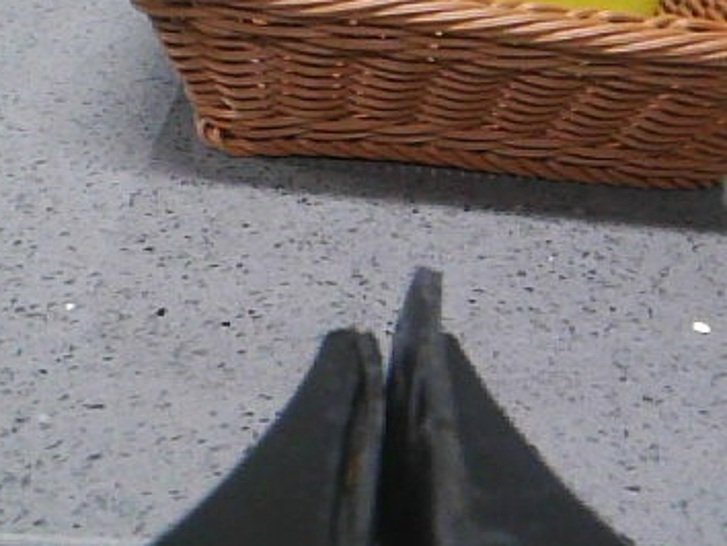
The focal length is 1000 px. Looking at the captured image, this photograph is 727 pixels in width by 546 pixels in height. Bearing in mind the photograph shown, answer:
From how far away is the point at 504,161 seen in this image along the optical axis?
31.3 cm

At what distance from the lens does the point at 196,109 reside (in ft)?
1.011

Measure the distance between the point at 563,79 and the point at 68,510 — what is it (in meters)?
0.168

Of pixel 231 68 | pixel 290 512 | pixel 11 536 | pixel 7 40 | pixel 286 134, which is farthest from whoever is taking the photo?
pixel 7 40

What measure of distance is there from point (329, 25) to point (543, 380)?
0.349 ft

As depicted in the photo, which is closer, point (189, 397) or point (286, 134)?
point (189, 397)

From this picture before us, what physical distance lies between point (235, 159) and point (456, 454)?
0.236 meters

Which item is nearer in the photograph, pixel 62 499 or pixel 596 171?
pixel 62 499

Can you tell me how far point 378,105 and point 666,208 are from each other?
0.326 feet

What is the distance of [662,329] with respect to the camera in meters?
0.261

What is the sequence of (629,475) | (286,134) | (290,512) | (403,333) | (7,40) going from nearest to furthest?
(290,512), (403,333), (629,475), (286,134), (7,40)

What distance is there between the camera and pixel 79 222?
27.4 centimetres

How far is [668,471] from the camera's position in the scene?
8.59 inches

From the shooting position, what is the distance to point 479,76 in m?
0.276

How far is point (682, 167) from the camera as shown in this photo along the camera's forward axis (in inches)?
12.37

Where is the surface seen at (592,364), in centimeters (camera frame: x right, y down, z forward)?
(5.5, 2.2, 24.6)

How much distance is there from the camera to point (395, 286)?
0.264m

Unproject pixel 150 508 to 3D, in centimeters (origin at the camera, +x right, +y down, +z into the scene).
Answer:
(-4.0, 4.4, 19.6)

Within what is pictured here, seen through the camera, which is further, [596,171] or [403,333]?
[596,171]

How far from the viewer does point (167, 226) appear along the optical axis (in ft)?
0.907

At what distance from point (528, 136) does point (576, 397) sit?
9.6cm

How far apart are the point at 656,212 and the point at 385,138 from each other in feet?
0.291

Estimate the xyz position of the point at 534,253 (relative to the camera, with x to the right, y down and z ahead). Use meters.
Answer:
(0.049, -0.006, 0.285)
